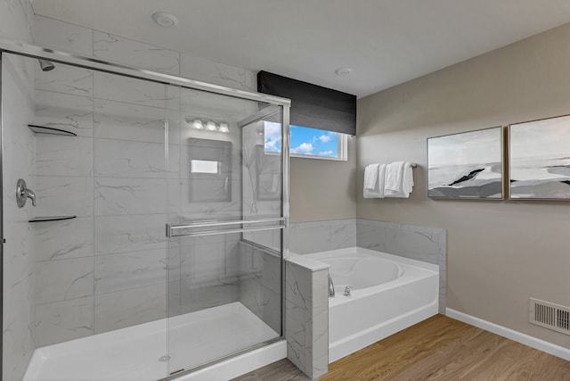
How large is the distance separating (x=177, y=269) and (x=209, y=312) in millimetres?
353

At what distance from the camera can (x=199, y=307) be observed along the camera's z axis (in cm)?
186

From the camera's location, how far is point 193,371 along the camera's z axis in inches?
69.1

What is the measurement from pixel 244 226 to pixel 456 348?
184cm

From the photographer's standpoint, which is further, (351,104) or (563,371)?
(351,104)

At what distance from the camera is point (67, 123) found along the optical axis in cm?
201

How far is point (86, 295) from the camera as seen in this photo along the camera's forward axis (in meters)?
2.10

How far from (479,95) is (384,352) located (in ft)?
7.32

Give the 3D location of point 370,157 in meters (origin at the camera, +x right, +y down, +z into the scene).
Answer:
(1.02, -0.39, 3.44)

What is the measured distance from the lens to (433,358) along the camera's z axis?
205 centimetres

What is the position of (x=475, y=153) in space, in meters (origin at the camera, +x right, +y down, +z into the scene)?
(1.62, -0.32, 2.46)

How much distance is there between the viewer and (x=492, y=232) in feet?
7.79

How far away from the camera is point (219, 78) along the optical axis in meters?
2.65

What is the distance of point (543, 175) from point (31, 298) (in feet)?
11.7

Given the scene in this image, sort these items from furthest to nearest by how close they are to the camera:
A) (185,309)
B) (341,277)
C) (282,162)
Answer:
(341,277) > (282,162) > (185,309)

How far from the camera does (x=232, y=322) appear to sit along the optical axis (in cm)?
196

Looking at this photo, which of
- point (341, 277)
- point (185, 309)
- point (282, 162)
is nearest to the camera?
point (185, 309)

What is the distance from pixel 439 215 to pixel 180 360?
8.09 ft

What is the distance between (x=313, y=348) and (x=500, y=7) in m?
2.47

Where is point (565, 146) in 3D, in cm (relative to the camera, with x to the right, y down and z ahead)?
(192, -30, 197)

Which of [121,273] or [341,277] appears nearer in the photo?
[121,273]

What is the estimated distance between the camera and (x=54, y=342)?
1.98m
